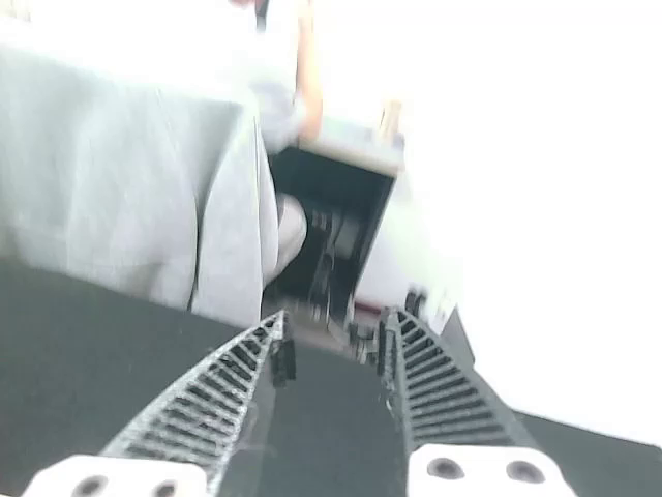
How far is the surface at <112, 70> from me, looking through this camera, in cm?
Estimated at 55.4 cm.
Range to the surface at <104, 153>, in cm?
The camera is 57.8 cm from the surface at <104, 153>.
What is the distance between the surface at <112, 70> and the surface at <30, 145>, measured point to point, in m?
roughly 0.141 m
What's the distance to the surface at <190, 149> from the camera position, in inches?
Depth: 23.2 in.
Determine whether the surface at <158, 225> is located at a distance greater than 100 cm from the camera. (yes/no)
no
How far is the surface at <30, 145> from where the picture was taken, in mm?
About 579 mm.
